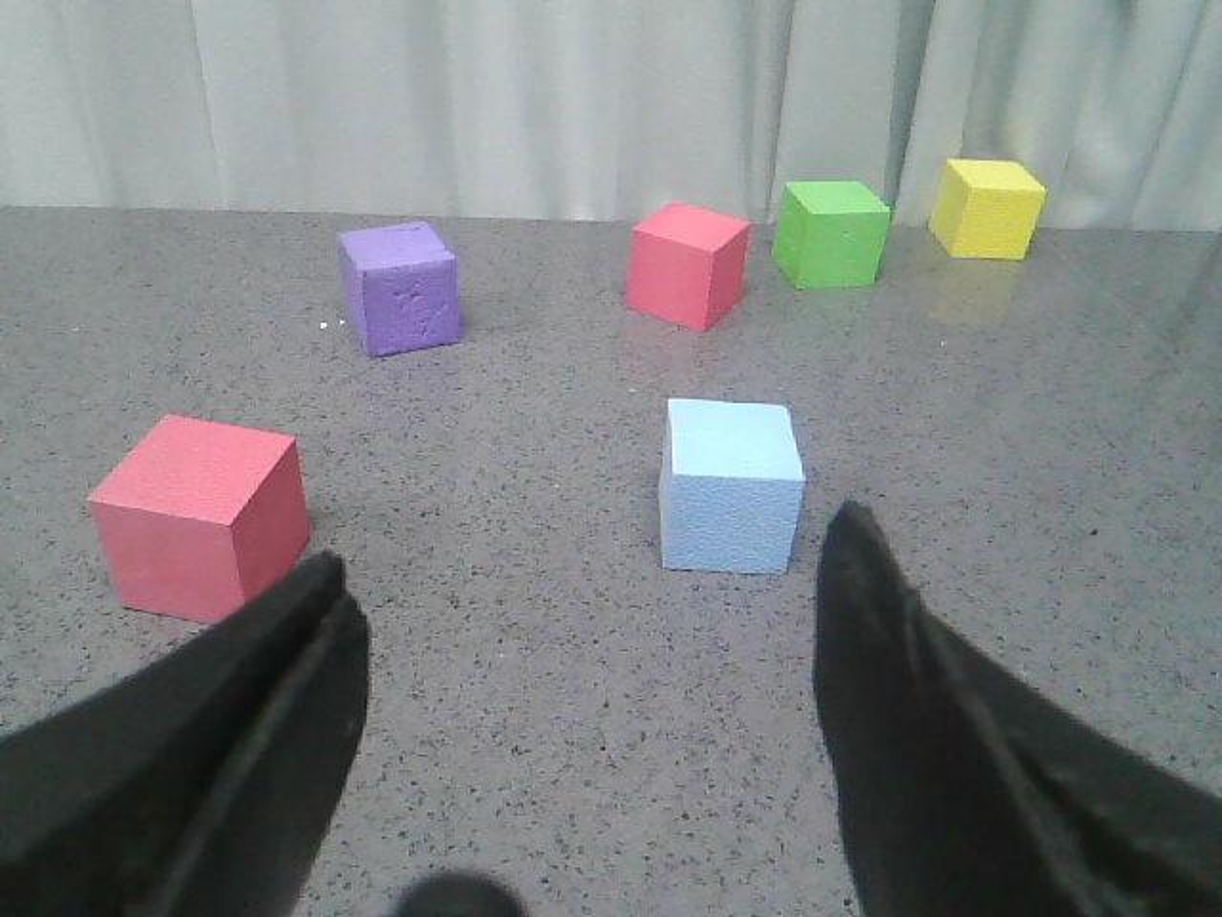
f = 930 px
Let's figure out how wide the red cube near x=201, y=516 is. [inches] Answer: It's about 3.6 inches across.
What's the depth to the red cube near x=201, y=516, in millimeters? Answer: Close to 367 millimeters.
